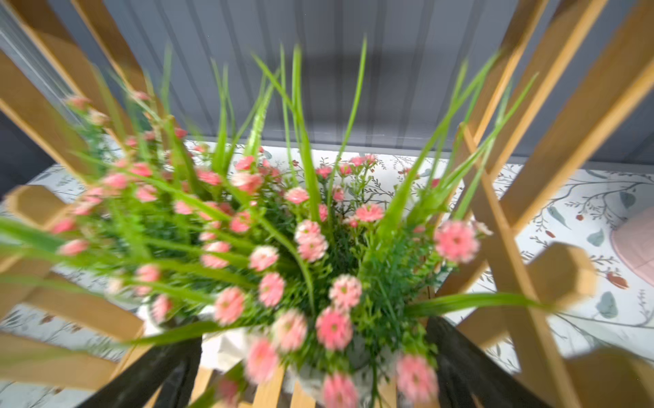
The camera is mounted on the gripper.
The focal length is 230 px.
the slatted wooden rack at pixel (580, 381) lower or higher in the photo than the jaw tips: Lower.
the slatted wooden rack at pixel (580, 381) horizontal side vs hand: Right.
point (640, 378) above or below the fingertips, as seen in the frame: Below.
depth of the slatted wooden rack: 7 centimetres.
